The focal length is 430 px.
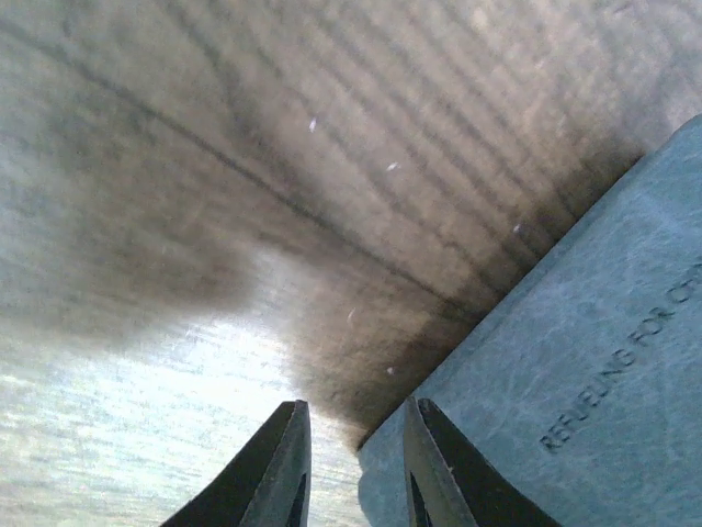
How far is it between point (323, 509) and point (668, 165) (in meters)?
0.160

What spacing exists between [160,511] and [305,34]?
13.6 cm

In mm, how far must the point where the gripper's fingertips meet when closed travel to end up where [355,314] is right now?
40

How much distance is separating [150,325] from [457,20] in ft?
0.355

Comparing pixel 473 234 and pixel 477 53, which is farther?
pixel 473 234

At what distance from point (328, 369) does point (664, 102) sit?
0.152 metres

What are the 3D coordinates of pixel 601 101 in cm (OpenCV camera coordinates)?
(8.1, -5.5, 14.0)

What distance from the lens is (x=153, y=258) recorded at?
9.9 cm

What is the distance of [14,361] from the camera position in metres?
0.094

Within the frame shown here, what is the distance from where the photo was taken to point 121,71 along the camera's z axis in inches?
3.26

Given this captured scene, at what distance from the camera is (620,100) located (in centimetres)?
14.3

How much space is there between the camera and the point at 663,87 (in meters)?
0.150

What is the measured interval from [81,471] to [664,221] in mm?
166

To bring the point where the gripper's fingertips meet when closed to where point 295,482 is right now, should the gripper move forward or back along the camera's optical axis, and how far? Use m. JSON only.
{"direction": "back", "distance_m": 0.017}

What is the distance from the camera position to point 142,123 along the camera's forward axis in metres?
0.088

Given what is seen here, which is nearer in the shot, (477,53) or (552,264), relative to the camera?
(477,53)

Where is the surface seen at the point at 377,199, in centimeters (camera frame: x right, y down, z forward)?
(0.6, -1.9, 11.8)

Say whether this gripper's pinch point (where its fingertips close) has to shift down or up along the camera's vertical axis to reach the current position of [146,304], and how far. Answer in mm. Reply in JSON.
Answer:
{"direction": "up", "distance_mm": 26}

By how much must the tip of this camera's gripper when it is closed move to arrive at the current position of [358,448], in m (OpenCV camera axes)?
(0.000, 0.030, 0.058)

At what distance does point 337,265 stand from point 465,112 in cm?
5.6

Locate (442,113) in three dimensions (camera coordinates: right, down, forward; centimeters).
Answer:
(2.4, -4.2, 11.7)

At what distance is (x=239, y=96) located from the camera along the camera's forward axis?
94 mm

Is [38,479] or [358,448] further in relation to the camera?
[358,448]

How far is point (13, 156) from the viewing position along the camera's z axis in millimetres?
81

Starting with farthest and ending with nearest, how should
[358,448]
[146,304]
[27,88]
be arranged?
1. [358,448]
2. [146,304]
3. [27,88]

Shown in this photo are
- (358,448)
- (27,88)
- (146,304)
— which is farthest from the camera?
(358,448)

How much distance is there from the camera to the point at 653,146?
160mm
